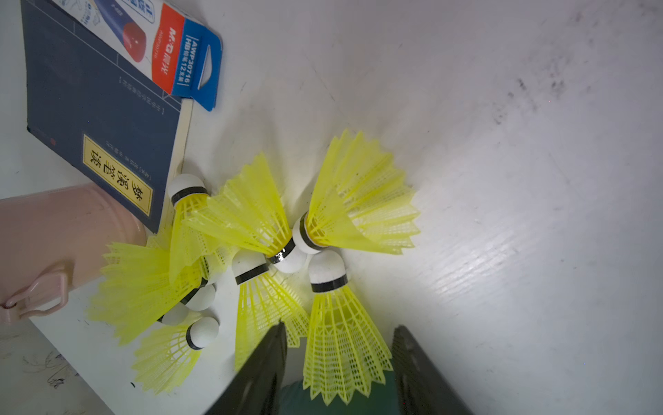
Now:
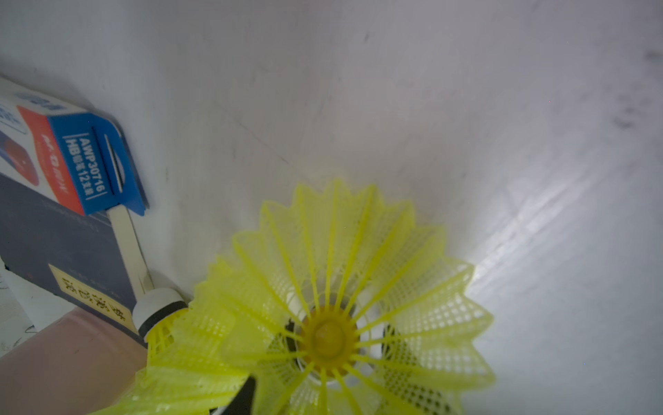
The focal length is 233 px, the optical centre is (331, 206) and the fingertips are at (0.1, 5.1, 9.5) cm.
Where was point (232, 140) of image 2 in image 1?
[302, 78]
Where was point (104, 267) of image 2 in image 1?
[150, 146]
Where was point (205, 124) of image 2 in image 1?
[288, 62]
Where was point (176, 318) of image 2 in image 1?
[204, 196]
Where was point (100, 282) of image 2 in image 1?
[135, 159]
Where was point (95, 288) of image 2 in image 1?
[125, 164]
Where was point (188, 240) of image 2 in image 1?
[235, 139]
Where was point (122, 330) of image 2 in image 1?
[130, 210]
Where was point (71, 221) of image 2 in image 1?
[140, 100]
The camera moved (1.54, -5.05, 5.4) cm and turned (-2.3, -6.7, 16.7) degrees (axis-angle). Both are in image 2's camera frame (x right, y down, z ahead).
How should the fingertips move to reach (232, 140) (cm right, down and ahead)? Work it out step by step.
In image 1: (302, 78)
Lens distortion: small, but non-square pixels can throw off triangulation
Estimated depth ~ 9.0 cm
Right of the camera ~ -3.9 cm
Down from the camera ~ -2.4 cm
From the fingertips = (right, down, depth) - fingertips = (-3.9, -2.4, 9.0) - (0.1, 5.1, 9.5) = (-4.0, -7.5, -0.5) cm
Would closing now pinch that exact spot? no
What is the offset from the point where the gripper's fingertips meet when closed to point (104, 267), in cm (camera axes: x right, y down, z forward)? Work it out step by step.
In image 1: (150, 146)
Lens distortion: small, but non-square pixels can throw off triangulation
Estimated depth ~ 15.7 cm
Right of the camera ~ -15.4 cm
Down from the camera ~ 3.8 cm
From the fingertips = (right, down, depth) - fingertips = (-15.4, 3.8, 15.7) - (0.1, 5.1, 9.5) = (-15.5, -1.3, 6.2) cm
Would closing now pinch that exact spot? no
